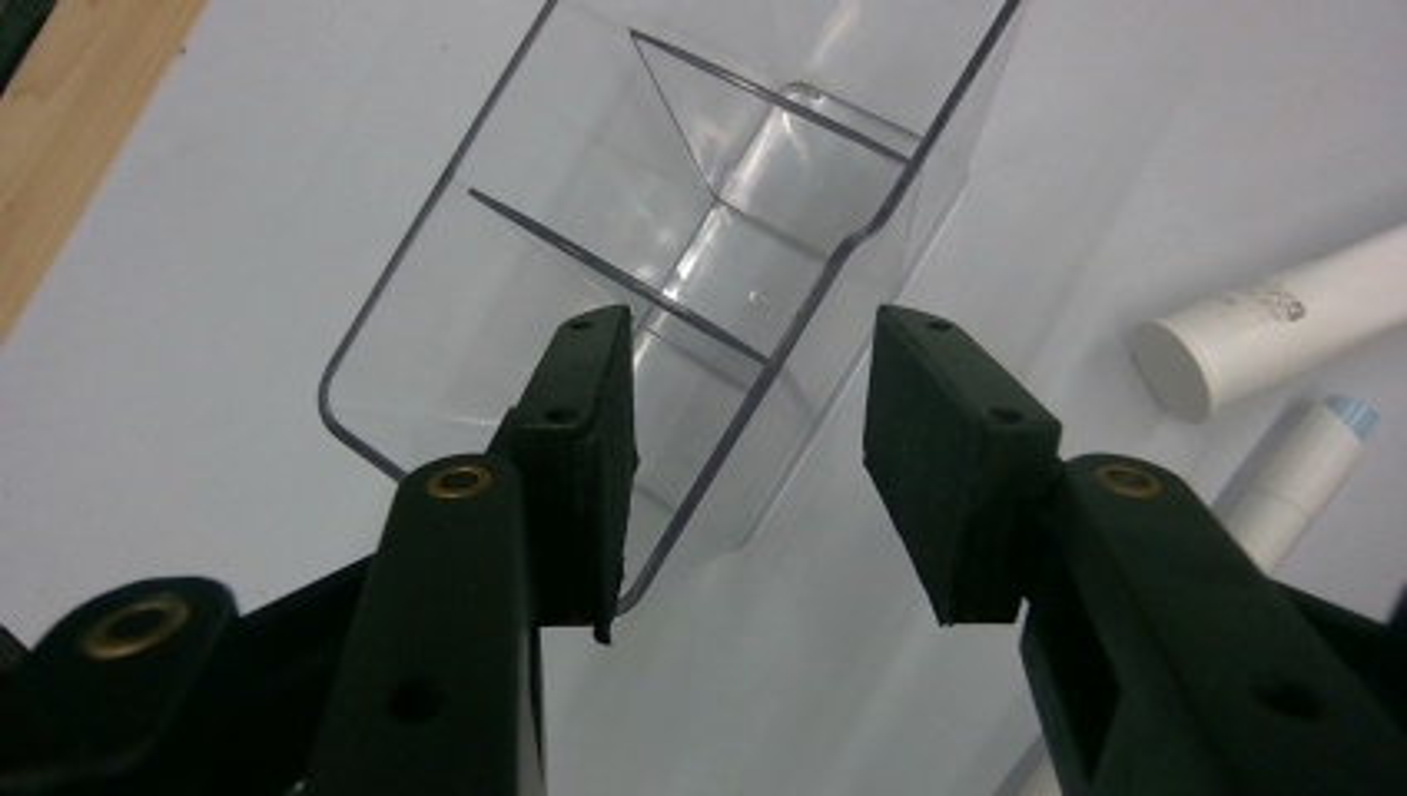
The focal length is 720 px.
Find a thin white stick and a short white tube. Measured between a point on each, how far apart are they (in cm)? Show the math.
Thin white stick: at (1295, 475), depth ≈ 16.5 cm
Short white tube: at (1275, 313), depth ≈ 15.5 cm
Offset across the image ≈ 3.9 cm
Depth offset = 16.5 - 15.5 = 1.0 cm
Distance = sqrt(offset across the image^2 + depth offset^2) = sqrt(3.9^2 + 1.0^2) = 4.0 cm
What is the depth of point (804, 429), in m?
0.192
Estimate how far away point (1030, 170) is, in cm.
19.2
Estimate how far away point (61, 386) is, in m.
0.255
